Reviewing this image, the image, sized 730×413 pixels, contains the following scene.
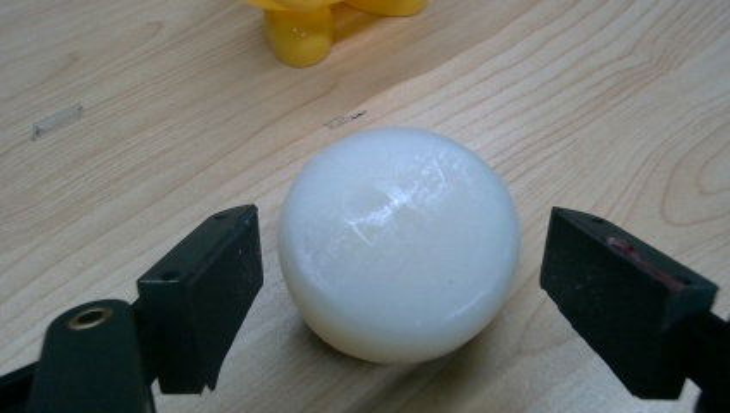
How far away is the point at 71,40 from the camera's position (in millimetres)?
188

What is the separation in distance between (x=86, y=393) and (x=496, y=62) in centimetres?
18.5

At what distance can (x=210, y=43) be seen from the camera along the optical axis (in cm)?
18.5

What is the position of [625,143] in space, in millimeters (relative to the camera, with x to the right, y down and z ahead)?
(106, -26, 151)

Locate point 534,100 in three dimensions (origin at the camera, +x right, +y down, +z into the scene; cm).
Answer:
(7.4, -4.7, 16.4)

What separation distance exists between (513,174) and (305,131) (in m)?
0.086

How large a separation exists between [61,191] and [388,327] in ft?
0.463

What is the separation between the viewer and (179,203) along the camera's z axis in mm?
141

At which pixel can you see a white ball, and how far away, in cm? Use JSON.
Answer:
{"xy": [400, 241], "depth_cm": 9.2}

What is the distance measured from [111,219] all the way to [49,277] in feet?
0.088

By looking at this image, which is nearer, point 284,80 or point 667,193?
point 667,193

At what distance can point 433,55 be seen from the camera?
0.178m

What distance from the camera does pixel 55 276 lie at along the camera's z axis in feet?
0.421

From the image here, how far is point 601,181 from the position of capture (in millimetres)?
143

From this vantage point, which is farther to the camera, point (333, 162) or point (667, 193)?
point (667, 193)

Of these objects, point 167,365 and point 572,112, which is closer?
point 167,365

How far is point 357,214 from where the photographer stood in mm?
95

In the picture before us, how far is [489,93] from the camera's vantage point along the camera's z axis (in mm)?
166
